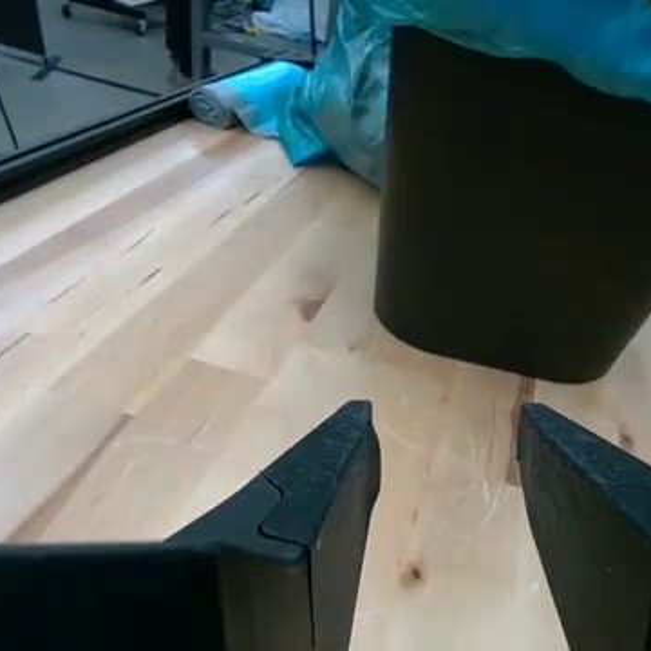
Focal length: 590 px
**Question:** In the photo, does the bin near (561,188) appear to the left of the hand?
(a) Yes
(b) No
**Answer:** b

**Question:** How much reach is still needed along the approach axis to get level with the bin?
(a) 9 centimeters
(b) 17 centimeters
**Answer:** b

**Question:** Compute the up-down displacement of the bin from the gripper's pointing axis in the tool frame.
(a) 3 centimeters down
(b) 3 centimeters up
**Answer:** b

